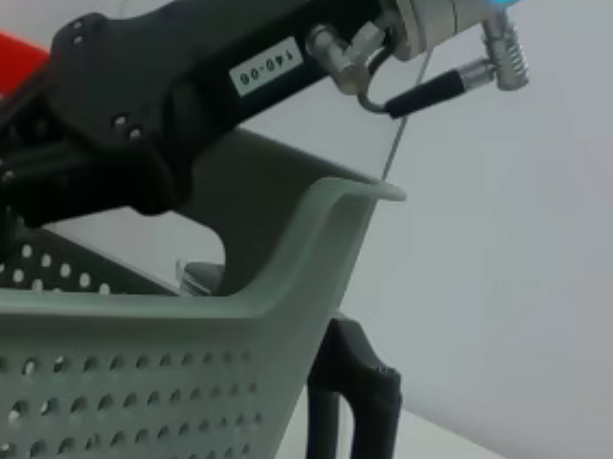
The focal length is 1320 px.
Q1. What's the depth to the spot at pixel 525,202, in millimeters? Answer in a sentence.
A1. The range from the camera to the spot at pixel 525,202 is 966 millimeters.

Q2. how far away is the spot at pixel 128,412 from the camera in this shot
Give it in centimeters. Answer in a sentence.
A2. The camera is separated from the spot at pixel 128,412 by 31.9 centimeters.

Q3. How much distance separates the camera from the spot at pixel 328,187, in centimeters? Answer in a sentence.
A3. Seen from the camera, the spot at pixel 328,187 lies at a depth of 35.9 centimeters.

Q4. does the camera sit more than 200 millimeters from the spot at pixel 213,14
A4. Yes.

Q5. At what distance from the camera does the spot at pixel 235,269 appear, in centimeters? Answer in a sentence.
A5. The spot at pixel 235,269 appears at a camera distance of 44.9 centimeters.

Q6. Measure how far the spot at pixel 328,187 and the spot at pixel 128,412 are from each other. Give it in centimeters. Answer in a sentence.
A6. The direct distance between the spot at pixel 328,187 and the spot at pixel 128,412 works out to 8.5 centimeters.

